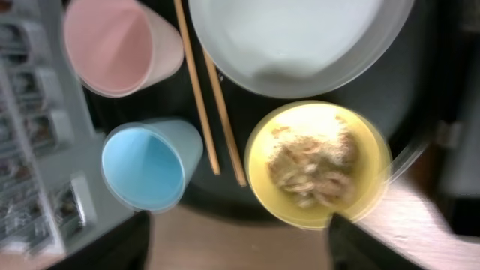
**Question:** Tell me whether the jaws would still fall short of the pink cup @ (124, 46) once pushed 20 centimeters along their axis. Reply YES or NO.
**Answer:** NO.

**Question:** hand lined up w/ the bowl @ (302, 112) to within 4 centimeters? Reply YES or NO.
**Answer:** NO.

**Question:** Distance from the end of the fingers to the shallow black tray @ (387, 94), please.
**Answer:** 20.9 centimeters.

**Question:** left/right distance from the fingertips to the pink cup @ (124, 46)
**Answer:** 9.5 centimeters left.

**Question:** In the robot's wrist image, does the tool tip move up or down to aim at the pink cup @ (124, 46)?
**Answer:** Up.

